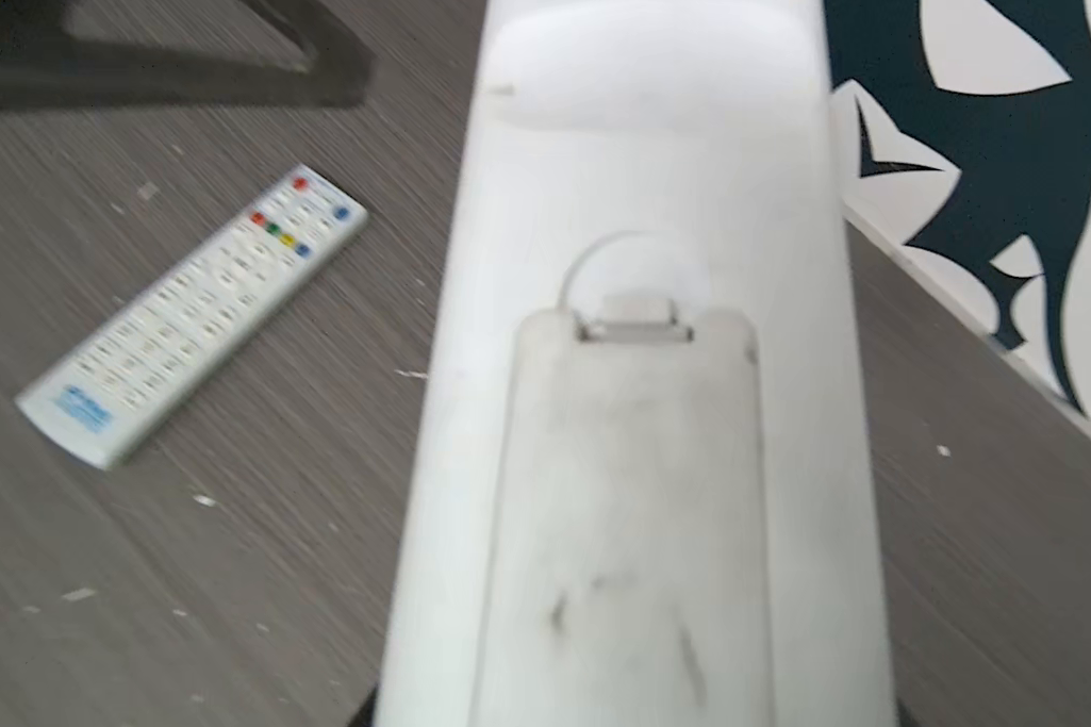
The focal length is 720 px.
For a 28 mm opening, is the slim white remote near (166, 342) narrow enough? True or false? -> False.
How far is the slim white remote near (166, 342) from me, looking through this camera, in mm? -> Somewhere near 362 mm.
